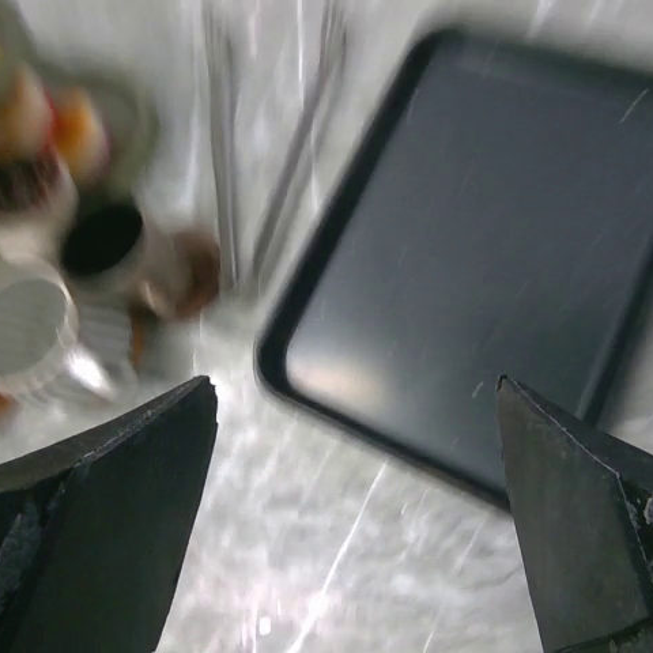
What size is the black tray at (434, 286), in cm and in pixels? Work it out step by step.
True size ≈ 34.1 cm
Edges: (392, 452), (588, 59)
Apparent size = √((588 - 392)² + (452 - 59)²) = 439 px
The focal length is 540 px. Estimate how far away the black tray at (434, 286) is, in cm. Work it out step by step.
Depth = focal length × true size / apparent size = 540 × 34.1 / 439 = 41.9 cm
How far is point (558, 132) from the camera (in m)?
0.412
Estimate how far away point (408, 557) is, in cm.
35.7
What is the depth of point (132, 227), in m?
0.391
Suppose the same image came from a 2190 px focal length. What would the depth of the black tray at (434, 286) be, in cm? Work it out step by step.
Depth = focal length × true size / apparent size = 2190 × 34.1 / 439 = 170.1 cm
